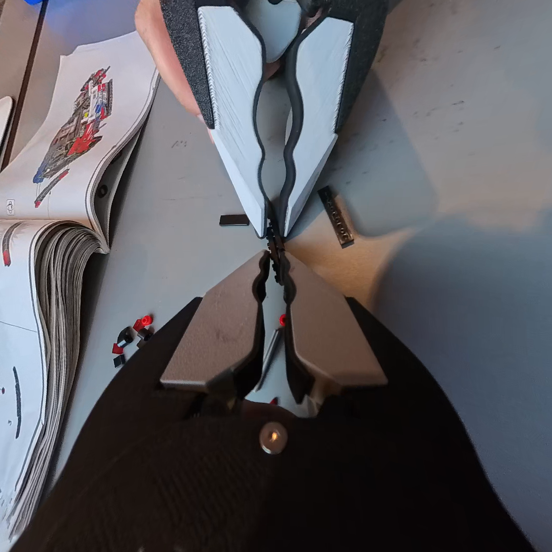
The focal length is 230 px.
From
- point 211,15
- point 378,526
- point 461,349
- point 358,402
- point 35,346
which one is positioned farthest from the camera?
point 35,346

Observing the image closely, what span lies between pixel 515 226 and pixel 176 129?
0.853ft

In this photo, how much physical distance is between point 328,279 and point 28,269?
0.698ft

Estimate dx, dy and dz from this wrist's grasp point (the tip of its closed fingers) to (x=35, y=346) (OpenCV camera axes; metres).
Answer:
(-0.187, 0.070, 0.028)

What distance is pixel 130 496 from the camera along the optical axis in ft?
0.138

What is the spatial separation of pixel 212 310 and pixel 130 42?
14.69 inches

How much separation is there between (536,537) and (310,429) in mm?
127

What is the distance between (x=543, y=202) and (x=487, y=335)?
7.1cm

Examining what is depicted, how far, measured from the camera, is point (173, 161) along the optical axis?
21.0 cm

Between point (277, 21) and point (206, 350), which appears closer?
point (206, 350)

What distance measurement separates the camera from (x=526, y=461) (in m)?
0.098

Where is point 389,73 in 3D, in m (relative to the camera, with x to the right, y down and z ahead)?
(0.076, -0.134, 0.154)

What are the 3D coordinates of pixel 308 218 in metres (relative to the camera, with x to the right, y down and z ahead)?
(0.022, -0.038, 0.154)

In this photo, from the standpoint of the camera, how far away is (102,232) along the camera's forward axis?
0.207 m

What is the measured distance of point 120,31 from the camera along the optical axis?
0.290m

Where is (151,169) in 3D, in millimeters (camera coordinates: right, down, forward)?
(-117, -100, 218)

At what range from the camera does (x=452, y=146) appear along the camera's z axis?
13.2 centimetres

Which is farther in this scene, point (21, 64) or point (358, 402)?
point (21, 64)

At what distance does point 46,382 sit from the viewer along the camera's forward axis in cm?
18.0

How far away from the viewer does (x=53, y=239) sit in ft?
0.583

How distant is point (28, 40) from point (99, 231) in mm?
479

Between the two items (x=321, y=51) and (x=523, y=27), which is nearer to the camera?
(x=321, y=51)

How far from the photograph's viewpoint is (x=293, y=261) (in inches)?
4.75

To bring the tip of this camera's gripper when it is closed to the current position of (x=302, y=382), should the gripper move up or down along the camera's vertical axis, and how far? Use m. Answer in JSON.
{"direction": "down", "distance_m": 0.048}

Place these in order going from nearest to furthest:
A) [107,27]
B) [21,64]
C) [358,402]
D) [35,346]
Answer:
[358,402], [35,346], [107,27], [21,64]

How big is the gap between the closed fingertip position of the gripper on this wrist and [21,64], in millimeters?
577

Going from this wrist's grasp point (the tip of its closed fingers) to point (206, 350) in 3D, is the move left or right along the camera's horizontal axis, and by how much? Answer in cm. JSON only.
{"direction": "left", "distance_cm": 2.2}
